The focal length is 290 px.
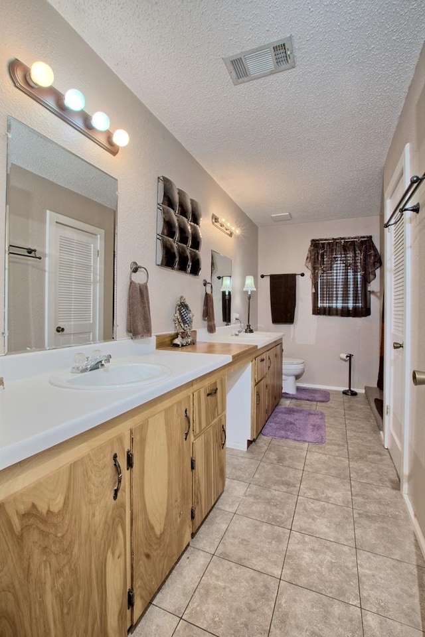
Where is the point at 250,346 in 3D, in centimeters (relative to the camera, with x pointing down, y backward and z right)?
(20, -212, 28)

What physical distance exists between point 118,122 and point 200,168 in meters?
1.04

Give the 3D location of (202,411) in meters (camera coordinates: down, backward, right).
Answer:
(0.44, -1.36, -0.05)

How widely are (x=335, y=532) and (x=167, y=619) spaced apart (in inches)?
34.3

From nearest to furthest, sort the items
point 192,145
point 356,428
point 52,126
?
point 52,126, point 192,145, point 356,428

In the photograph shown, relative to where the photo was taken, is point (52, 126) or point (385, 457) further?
point (385, 457)

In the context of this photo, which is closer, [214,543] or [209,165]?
[214,543]

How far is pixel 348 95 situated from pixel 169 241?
1.40 meters

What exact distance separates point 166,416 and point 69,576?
49 centimetres

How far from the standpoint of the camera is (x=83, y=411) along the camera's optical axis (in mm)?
712

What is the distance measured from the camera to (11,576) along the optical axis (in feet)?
1.88

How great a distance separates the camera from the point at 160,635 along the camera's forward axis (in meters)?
0.96

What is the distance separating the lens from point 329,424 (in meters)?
2.79

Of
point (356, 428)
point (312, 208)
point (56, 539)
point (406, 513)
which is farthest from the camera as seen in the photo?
point (312, 208)

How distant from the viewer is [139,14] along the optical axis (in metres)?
1.26

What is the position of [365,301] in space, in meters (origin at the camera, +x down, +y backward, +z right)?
(-0.22, -3.78, 2.02)

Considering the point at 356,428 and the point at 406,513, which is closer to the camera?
the point at 406,513

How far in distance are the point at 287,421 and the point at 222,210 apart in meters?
2.25

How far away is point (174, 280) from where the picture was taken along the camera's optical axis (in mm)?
2150

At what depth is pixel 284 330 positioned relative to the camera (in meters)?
4.27

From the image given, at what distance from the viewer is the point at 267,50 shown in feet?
4.66

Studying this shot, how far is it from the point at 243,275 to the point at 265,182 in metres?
1.16

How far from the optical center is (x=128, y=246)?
167 centimetres
